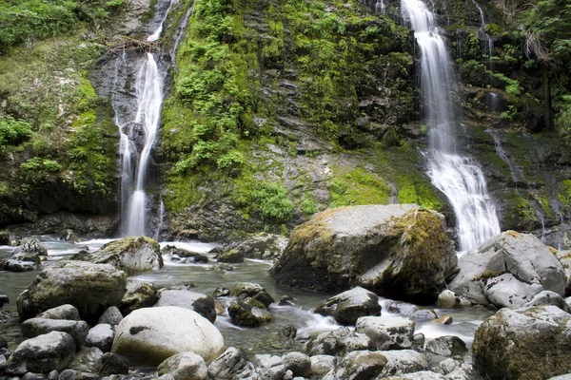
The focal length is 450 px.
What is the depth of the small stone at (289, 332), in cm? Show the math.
Endpoints: (279, 331), (297, 331)
True size ≈ 21.7 cm
Size in the image = 297 - 279 = 18 px
Depth = focal length * true size / size in the image = 450 * 21.7 / 18 = 542.5 cm
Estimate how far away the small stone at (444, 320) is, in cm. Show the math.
Endpoints: (435, 322), (451, 315)
True size ≈ 24.1 cm
Size in the image = sqrt((451 - 435)^2 + (322 - 315)^2) = 17 px
Depth = focal length * true size / size in the image = 450 * 24.1 / 17 = 637.9 cm
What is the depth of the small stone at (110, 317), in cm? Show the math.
Endpoints: (99, 317), (123, 317)
True size ≈ 29.4 cm
Size in the image = 123 - 99 = 24 px
Depth = focal length * true size / size in the image = 450 * 29.4 / 24 = 551.2 cm
